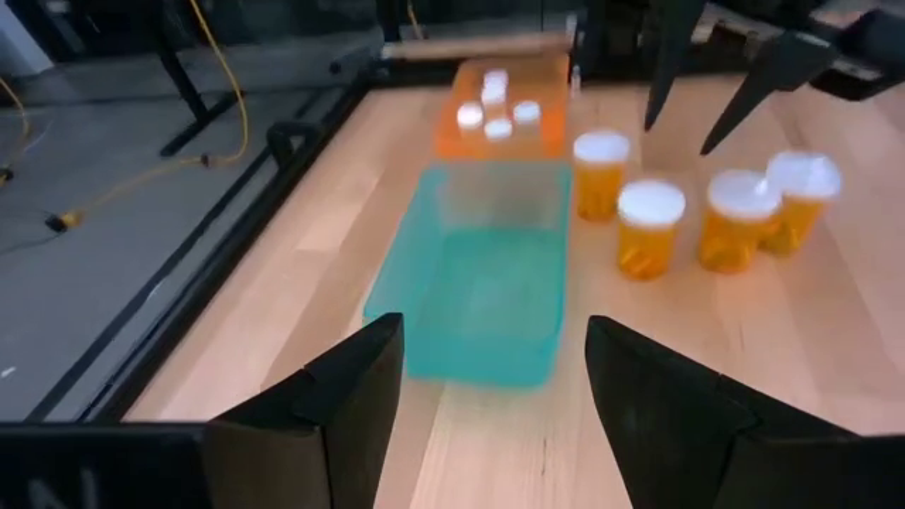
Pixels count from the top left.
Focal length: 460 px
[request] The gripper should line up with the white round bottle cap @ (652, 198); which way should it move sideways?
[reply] Right.
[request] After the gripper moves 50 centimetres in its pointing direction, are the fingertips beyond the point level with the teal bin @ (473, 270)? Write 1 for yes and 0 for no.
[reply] 1
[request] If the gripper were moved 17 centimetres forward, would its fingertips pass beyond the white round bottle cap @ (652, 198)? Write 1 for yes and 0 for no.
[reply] 0
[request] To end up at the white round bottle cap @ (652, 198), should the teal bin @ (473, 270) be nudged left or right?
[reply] Right.
